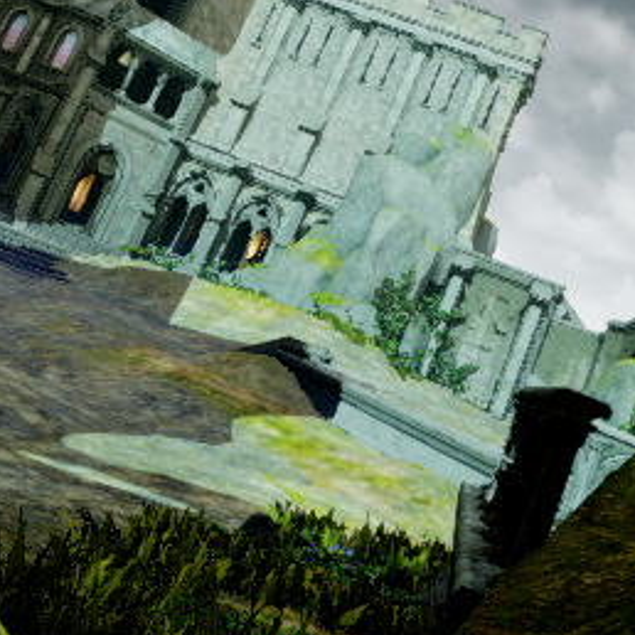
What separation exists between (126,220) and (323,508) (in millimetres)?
28238

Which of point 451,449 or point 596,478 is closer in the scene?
point 596,478

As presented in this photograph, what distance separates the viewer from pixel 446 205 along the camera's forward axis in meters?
32.7

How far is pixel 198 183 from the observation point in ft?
120

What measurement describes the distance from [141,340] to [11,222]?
16238 mm

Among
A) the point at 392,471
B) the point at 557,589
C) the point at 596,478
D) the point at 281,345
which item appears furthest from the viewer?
the point at 281,345

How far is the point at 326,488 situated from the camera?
11.1 metres

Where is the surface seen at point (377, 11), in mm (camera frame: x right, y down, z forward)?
(2871, -14464, 35389)

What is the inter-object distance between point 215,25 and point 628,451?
40905mm

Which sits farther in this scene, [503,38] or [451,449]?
[503,38]

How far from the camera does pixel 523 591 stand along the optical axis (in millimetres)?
2852

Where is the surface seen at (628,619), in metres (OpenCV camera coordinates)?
(1.01, 0.95, 2.55)

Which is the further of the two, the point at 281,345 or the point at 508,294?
the point at 508,294

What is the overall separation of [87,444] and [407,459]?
6.25m

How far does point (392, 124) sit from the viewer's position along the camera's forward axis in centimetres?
3478

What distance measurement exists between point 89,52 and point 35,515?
30637 millimetres

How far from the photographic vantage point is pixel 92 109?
3417cm

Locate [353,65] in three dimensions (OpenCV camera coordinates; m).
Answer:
(1.73, -11.86, 35.62)

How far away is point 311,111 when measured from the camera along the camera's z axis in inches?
1397

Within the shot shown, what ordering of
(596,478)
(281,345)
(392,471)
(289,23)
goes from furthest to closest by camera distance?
1. (289,23)
2. (281,345)
3. (392,471)
4. (596,478)

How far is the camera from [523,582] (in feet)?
9.61

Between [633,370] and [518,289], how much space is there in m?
16.0

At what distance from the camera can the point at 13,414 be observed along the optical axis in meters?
9.52
